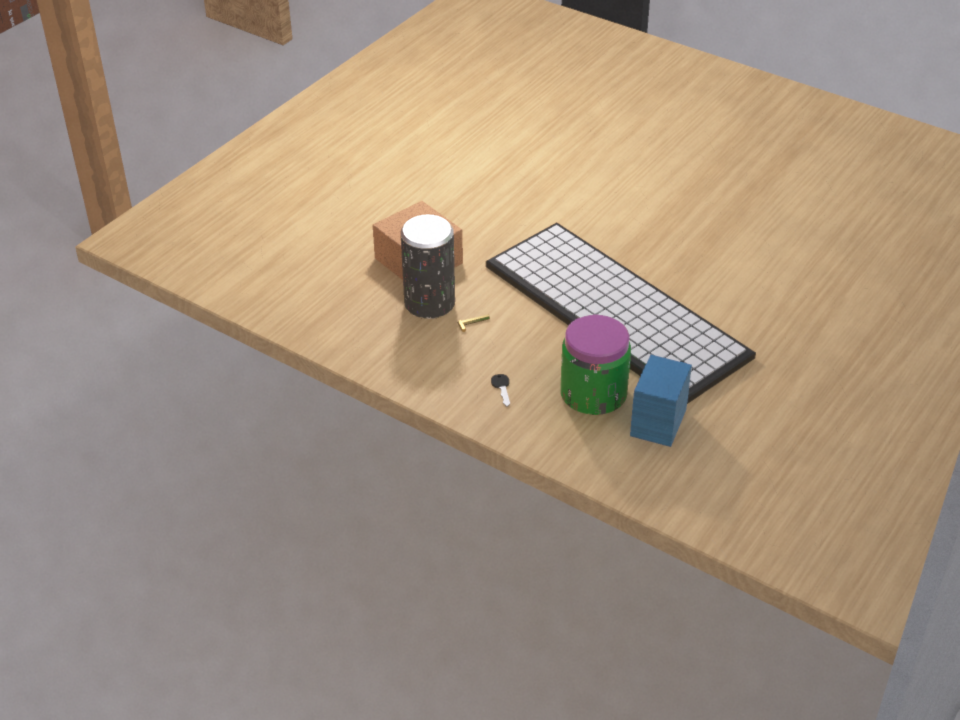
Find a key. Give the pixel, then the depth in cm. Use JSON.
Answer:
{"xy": [502, 386], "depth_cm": 174.2}

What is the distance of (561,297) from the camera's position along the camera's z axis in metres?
1.84

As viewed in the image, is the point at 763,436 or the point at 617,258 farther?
the point at 617,258

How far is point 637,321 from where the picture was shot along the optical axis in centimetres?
180.8

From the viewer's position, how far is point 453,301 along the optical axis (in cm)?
184.4

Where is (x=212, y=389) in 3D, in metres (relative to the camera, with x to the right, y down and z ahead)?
(-0.544, 0.060, 2.920)

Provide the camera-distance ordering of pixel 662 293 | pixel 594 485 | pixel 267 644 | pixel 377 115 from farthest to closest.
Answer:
pixel 267 644
pixel 377 115
pixel 662 293
pixel 594 485

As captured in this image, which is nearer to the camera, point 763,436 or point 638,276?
point 763,436

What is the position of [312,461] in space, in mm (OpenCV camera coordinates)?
(-323, 196, 2768)

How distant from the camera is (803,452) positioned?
1660 millimetres

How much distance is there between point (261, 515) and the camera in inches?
104.97

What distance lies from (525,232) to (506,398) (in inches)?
13.18

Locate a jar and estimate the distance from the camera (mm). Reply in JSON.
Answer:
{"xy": [595, 365], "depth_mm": 1653}

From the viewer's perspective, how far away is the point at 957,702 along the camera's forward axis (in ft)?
7.33

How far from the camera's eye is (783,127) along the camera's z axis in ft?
7.10

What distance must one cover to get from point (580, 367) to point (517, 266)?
27.8 centimetres

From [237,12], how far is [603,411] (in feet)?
8.59

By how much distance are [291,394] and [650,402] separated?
1398mm

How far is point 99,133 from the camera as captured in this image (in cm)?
299.4
